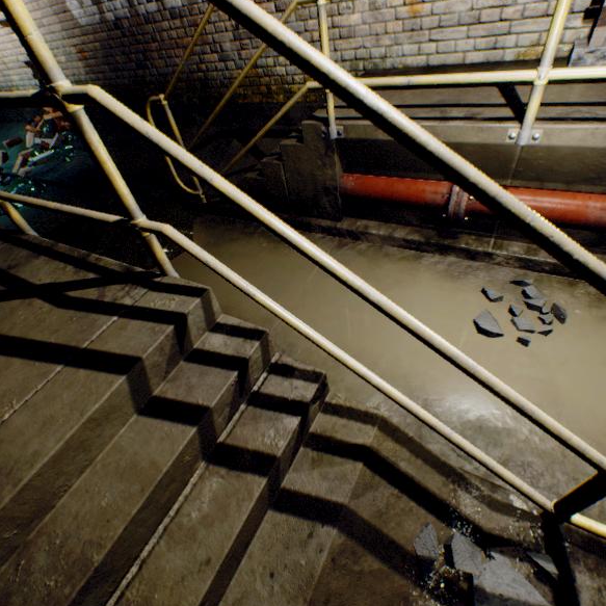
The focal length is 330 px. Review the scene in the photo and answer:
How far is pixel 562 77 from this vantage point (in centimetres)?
173

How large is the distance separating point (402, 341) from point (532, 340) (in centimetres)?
78

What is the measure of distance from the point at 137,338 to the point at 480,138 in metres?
2.28

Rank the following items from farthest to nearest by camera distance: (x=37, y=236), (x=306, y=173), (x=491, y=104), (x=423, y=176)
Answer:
(x=306, y=173) → (x=423, y=176) → (x=491, y=104) → (x=37, y=236)

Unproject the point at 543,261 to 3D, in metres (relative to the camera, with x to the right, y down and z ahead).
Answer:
(1.71, -0.30, 2.40)

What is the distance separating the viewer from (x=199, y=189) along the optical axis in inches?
146

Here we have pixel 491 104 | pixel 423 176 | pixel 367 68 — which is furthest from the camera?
pixel 367 68

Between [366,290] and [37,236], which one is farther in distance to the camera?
[37,236]

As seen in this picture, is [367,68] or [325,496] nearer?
[325,496]

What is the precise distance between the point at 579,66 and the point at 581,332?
1972 millimetres

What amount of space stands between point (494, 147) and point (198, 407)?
2.30 meters

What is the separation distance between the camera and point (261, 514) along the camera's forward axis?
46.8 inches

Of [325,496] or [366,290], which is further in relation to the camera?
[325,496]

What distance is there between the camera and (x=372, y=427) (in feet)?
4.55

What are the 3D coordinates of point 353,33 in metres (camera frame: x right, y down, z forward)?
(0.49, -2.61, 3.22)

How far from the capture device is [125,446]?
44.7 inches

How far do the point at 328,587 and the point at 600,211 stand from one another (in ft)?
8.29

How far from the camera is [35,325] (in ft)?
4.58

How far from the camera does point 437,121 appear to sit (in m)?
2.21

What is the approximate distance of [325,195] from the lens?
117 inches

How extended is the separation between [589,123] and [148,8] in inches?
192

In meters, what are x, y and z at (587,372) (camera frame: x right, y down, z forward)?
(1.61, 0.39, 1.91)

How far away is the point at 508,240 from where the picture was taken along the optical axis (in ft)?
8.43
